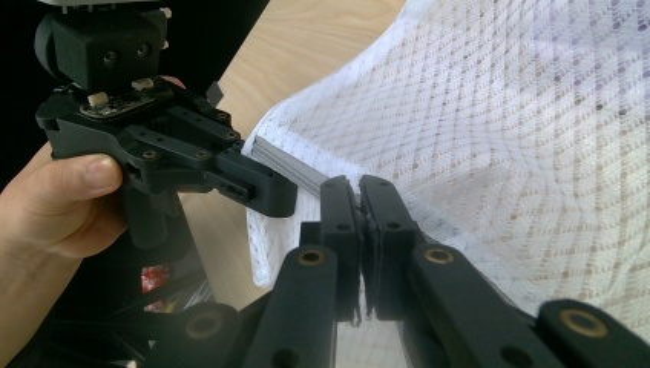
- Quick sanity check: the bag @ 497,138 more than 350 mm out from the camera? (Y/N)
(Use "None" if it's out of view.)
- N.
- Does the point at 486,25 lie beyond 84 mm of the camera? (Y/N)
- Y.
